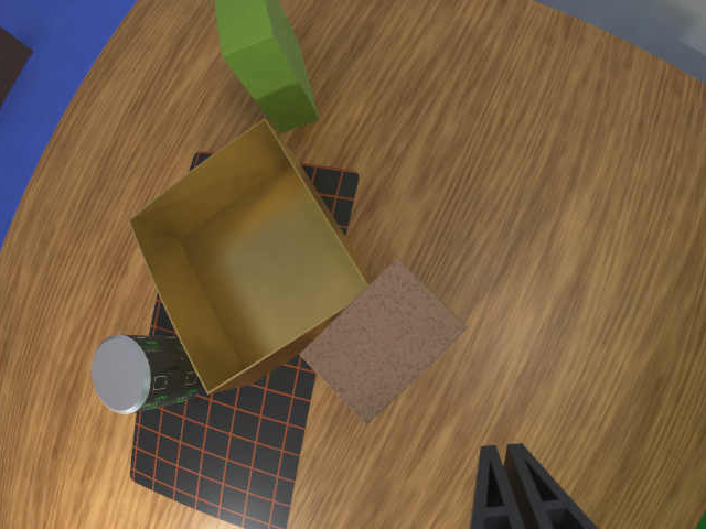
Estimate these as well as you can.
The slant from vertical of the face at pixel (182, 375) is 0 degrees.
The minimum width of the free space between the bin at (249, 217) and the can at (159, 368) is 3.5 cm.
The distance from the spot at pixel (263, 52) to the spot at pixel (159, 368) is 29.3 cm.
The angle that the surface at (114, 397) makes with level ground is 0 degrees.
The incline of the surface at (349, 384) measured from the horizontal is 0 degrees.
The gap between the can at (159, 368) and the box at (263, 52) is 25.2 cm.
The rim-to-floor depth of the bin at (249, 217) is 9.6 cm.
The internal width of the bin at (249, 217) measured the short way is 16.3 cm.
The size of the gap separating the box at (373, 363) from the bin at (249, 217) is 0.5 cm.
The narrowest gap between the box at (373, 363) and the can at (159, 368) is 15.6 cm.
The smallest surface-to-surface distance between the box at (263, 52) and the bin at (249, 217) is 3.5 cm.
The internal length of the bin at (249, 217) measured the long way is 18.2 cm.
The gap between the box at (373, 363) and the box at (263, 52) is 20.8 cm.
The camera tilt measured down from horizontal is 76 degrees.
